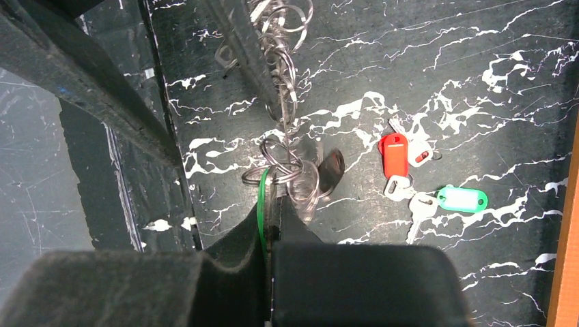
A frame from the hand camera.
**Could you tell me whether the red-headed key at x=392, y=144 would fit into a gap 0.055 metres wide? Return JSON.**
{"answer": true}

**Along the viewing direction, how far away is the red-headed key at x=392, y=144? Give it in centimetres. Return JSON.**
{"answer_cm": 27.9}

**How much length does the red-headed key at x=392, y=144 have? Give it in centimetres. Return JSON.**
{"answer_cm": 4.0}

